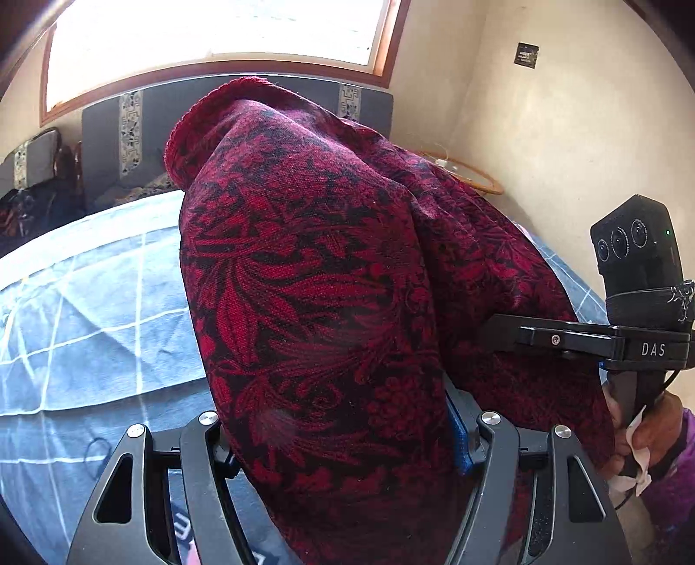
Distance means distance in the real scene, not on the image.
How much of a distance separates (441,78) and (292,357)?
1986mm

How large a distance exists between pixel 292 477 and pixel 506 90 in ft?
6.714

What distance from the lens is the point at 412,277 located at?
0.312 feet

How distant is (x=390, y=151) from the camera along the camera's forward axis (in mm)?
143

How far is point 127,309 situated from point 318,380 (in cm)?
25.6

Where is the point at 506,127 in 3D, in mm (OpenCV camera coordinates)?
(1018, -1083, 1257)

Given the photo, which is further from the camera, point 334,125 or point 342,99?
point 342,99

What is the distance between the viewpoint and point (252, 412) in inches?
2.78

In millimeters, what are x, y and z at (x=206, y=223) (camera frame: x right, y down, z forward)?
(-49, -25, 81)

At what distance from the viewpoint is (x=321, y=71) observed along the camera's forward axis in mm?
1020

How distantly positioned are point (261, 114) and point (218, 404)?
124 millimetres

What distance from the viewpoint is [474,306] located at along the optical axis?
0.127m

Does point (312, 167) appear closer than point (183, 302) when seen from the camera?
Yes

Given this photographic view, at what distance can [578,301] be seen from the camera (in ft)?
1.257

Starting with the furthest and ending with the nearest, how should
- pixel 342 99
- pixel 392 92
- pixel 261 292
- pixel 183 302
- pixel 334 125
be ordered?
pixel 392 92, pixel 342 99, pixel 183 302, pixel 334 125, pixel 261 292

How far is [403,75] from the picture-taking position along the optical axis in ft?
3.891

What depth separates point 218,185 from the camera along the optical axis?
0.086 m

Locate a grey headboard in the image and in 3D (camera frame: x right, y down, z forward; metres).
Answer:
(160,124), at (-0.795, -0.719, 0.747)
